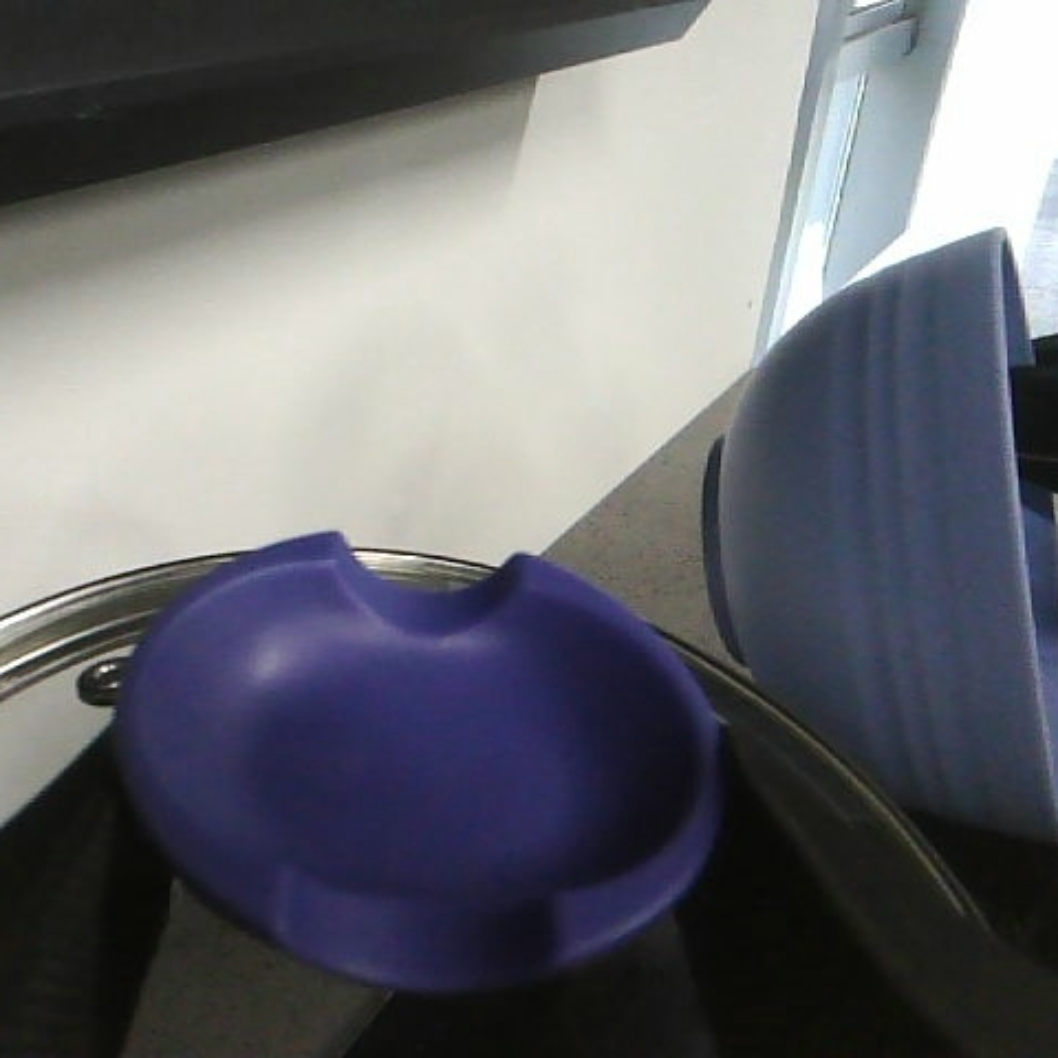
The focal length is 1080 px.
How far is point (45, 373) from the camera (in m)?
0.314
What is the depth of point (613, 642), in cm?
11.8
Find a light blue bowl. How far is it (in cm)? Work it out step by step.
Location: (882, 549)
Edge pixels: (845, 292), (917, 807)
Size in pixels = sqrt((917 - 845)^2 + (807 - 292)^2) = 520 px
True size: about 11.6 cm
Depth = focal length * true size / size in pixels = 1080 * 11.6 / 520 = 24.1 cm
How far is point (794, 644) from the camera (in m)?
0.246
